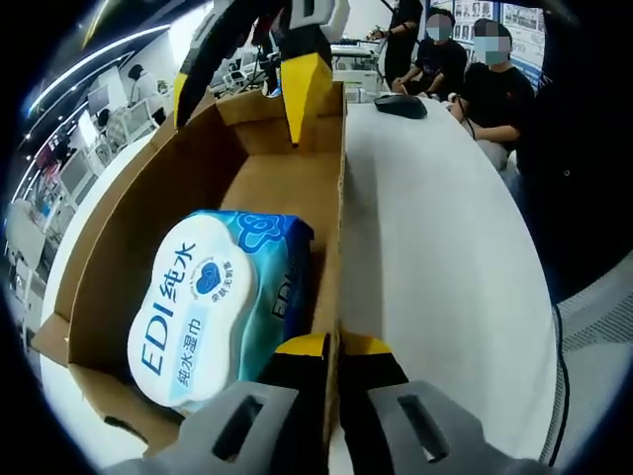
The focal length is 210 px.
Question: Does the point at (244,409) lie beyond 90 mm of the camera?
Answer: No.

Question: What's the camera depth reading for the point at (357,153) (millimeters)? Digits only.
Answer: 236

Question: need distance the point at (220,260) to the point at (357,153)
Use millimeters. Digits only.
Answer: 206

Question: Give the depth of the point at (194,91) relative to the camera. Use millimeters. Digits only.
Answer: 111

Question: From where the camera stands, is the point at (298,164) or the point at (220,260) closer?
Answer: point at (220,260)

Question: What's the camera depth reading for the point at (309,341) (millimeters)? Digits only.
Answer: 91

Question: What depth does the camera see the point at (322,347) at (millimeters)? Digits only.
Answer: 87

